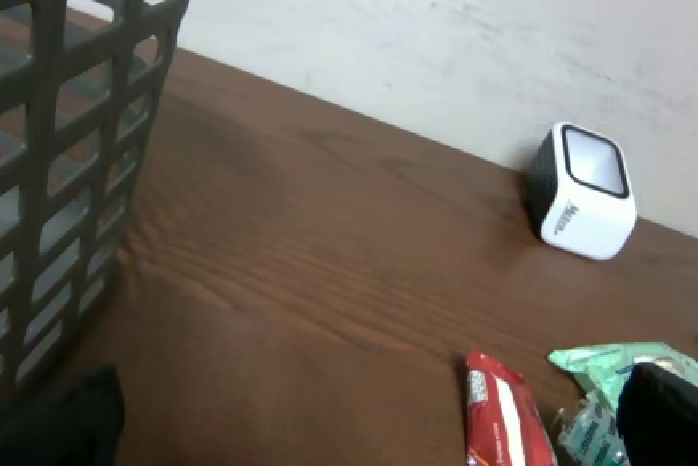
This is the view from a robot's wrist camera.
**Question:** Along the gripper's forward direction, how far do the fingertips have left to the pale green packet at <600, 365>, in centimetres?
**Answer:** 20.5 centimetres.

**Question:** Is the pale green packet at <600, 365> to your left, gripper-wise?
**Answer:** Nope.

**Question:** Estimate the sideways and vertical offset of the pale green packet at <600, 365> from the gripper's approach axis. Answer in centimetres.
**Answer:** Right 16.2 centimetres, down 18.4 centimetres.

